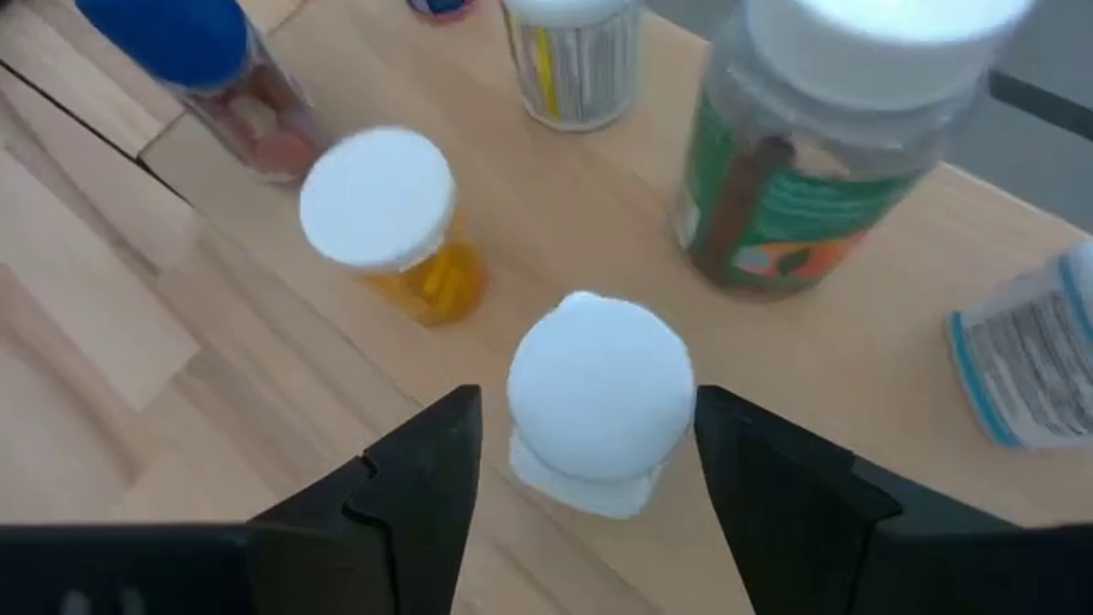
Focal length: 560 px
Q: how far between the white-capped bottle at (602,376) and the white cap at (378,193)
Tell me briefly.
A: Best guess: 0.09 m.
Q: how wide would u say the white cap at (378,193) is
Tell me briefly.
A: Probably around 0.05 m.
Q: Do you know how wide the white-capped bottle at (602,376) is? Tell me briefly.
A: 0.04 m, roughly.
